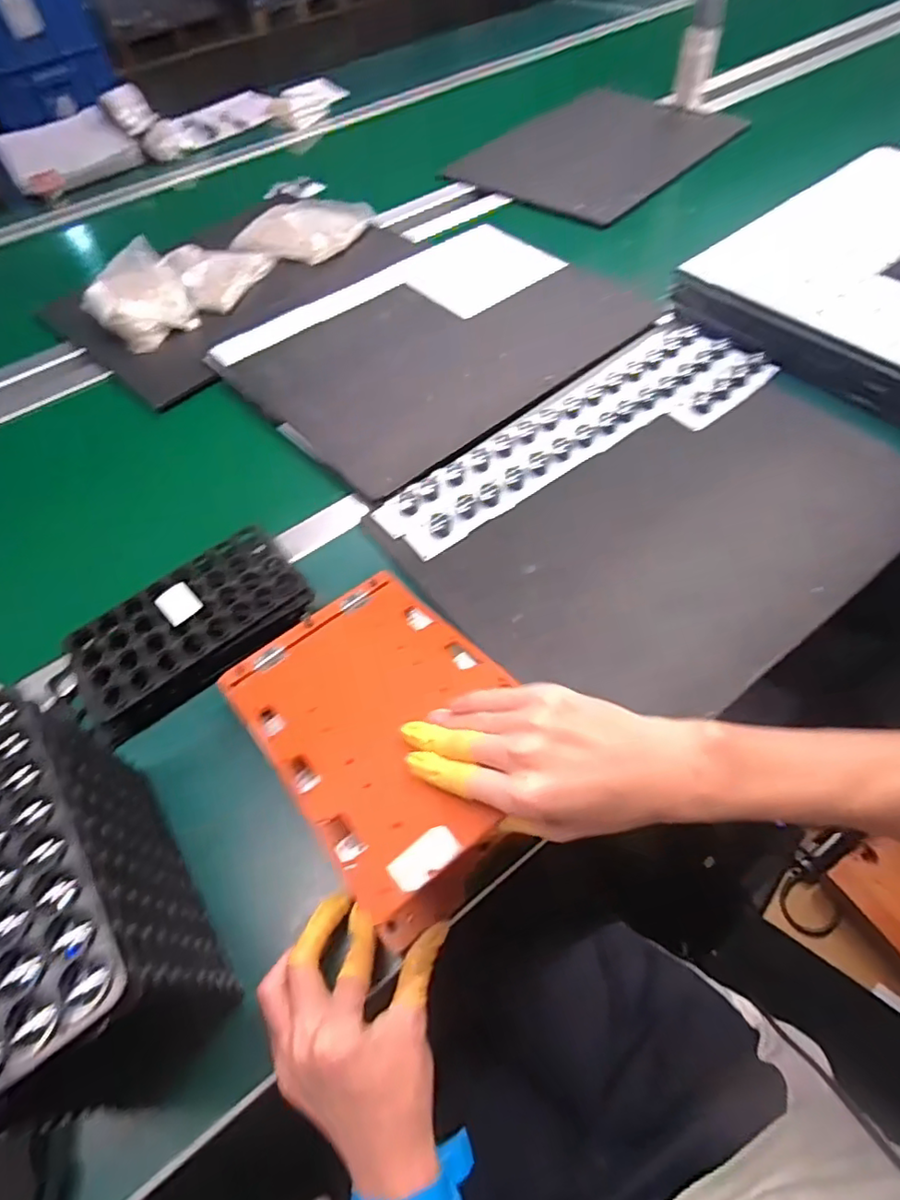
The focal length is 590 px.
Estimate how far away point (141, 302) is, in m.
0.793
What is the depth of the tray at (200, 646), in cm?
52.8
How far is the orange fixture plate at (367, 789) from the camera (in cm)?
41.4
